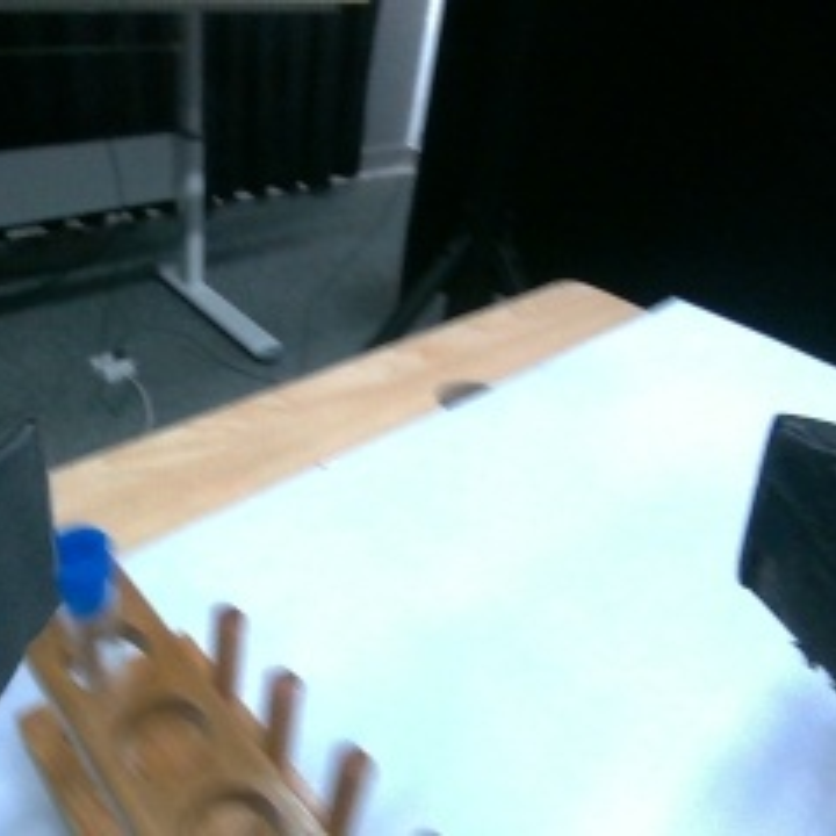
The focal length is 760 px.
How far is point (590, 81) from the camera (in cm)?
128.1
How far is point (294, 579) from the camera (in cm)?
34.5
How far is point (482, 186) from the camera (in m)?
1.506
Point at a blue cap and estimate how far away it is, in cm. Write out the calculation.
Pixel: (85, 548)
Edge pixels: (83, 527), (83, 614)
Apparent size = 614 - 527 = 87 px
Actual size ≈ 2.1 cm
Depth = focal length · actual size / apparent size = 760 · 2.1 / 87 = 18.3 cm
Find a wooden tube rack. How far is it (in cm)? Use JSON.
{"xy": [161, 761], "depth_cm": 18.0}
